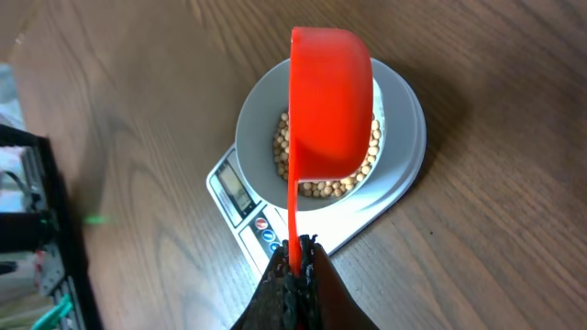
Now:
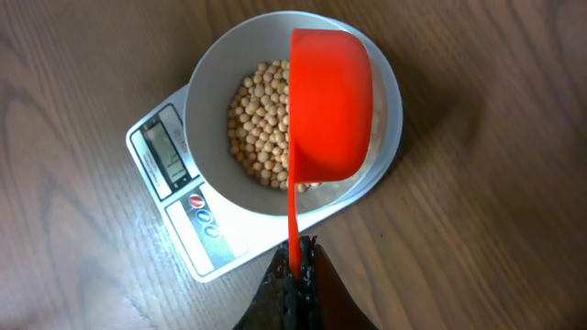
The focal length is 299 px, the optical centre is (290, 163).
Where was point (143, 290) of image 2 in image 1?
[229, 310]
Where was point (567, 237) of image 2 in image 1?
out of view
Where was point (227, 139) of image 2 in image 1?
[274, 164]
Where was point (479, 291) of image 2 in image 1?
[558, 280]
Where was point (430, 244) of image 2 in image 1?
[485, 234]
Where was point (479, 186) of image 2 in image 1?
[525, 167]
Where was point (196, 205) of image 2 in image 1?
[261, 227]
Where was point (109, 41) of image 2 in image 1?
[191, 115]
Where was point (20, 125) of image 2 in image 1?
[140, 188]
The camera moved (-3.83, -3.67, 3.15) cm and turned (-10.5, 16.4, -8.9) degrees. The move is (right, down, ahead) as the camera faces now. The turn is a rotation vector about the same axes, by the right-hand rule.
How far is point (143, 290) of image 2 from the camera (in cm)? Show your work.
Same point in image 1: (229, 310)
Lens distortion: small
Corrected for the turn = (229, 310) rotated by (10.5, -16.4, 8.9) degrees = (120, 241)
Shift in y = 241 - 290 = -49 px
Pixels from centre = 241 - 163 = 78 px
Depth = (focal length × move down - pixels from centre × move ahead) / shift = (299 × (-3.67) - 78 × 3.15) / (-49) = (-1097.33 - 245.7) / (-49) = -1343.03 / (-49) = 27.4 cm
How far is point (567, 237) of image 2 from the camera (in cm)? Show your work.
Same point in image 1: out of view, so can't triangulate
Depth ≈ 21.4 cm
